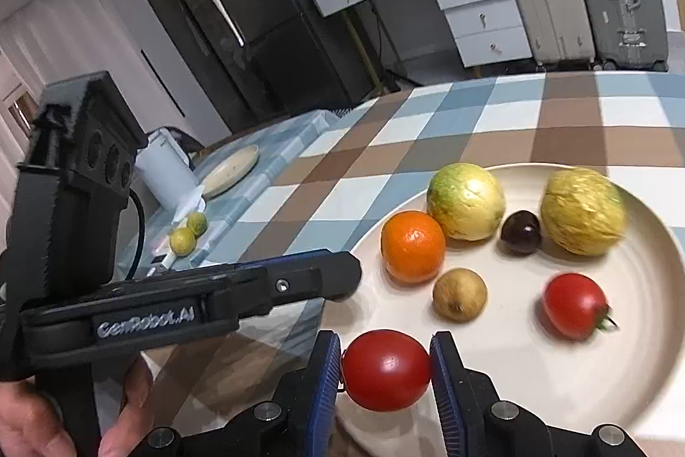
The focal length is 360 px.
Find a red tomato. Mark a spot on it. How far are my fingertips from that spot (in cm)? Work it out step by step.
Where the fingertips would meet: pixel (386, 354), depth ≈ 12.9 cm
Red tomato: pixel (386, 369), depth ≈ 11.6 cm
Forward = object depth − fingertip depth = 11.6 − 12.9 = -1.3 cm
Right of the fingertips ≈ 0.0 cm
Down from the fingertips ≈ 0.2 cm
Total distance = √(forward² + right² + down²) = √((-1.3)² + 0.0² + 0.2²) = 1.3 cm
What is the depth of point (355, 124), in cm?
48.6
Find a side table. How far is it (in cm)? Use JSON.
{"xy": [281, 149], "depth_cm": 84.2}
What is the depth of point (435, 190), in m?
0.212
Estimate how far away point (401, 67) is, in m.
2.094
